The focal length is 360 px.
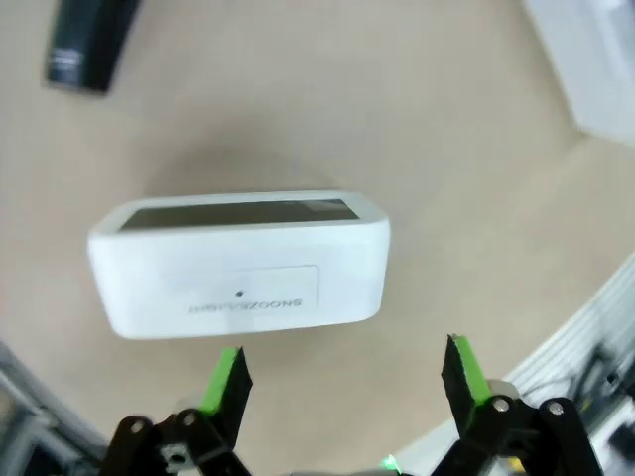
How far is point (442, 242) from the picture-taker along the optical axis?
0.777 ft

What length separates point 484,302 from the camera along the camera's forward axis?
26.5 centimetres

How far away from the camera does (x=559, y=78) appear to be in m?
0.21

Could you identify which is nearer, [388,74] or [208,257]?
[208,257]

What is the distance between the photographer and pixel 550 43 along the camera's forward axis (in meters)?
0.19

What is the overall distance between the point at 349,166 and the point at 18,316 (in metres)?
0.26

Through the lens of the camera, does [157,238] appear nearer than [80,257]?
Yes

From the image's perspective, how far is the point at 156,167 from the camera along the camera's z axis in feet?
0.60

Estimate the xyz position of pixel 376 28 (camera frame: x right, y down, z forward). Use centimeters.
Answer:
(3.0, -13.4, 18.0)

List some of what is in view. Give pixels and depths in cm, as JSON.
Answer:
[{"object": "box", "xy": [239, 262], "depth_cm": 13.7}]

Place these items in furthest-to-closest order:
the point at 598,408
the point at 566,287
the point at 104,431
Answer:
the point at 598,408, the point at 566,287, the point at 104,431

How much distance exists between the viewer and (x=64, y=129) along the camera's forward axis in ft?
0.53

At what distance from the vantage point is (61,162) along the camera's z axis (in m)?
0.17

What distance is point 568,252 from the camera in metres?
0.27

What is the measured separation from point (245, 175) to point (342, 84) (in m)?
0.08

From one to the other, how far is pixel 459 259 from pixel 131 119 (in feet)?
0.76

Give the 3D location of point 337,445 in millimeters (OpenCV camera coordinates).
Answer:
(11, 167, 286)

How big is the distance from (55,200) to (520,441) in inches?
10.05
